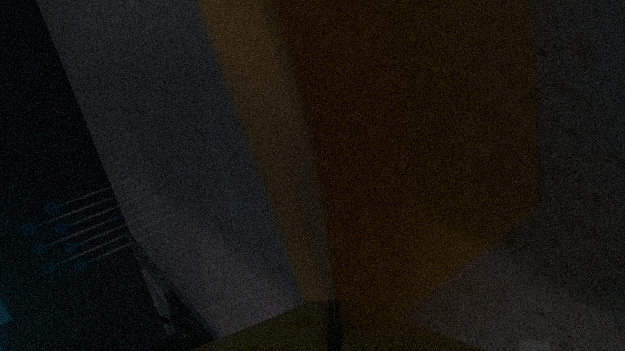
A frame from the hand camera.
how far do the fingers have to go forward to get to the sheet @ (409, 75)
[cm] Roughly 0.7 cm.
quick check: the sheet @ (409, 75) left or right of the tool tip Right.
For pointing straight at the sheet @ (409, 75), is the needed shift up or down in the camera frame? Up.
